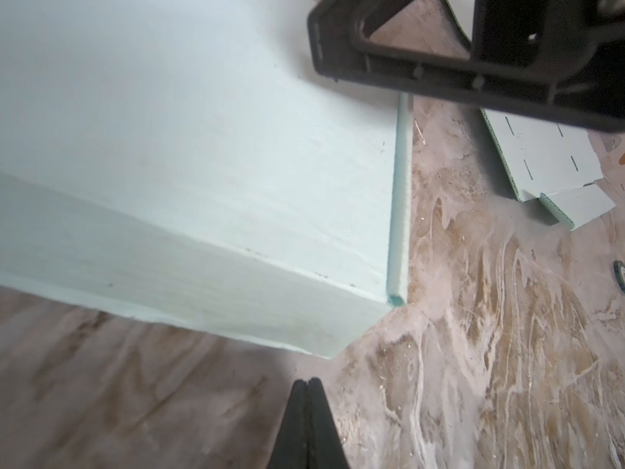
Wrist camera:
Query: distance camera the surface at <465, 284>
Answer in centimetres. Return JSON.
Result: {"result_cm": 17}
Query: The surface at <129, 150> and the surface at <477, 131>: which of them is farther from the lens? Return JSON.
Result: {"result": "surface at <477, 131>"}
Query: From where the camera stands, is the surface at <595, 360> or the surface at <539, 435> closer? Return JSON.
Result: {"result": "surface at <539, 435>"}
Query: Give me the depth of the surface at <609, 279>. Answer in centimetres. Return JSON.
Result: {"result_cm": 31}
Query: Give the depth of the surface at <615, 252> relative to the camera. Answer in centimetres. Return JSON.
Result: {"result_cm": 34}
Query: From the surface at <465, 284>, how far is the surface at <595, 360> in centimetres? Return JSON.
Result: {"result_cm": 18}
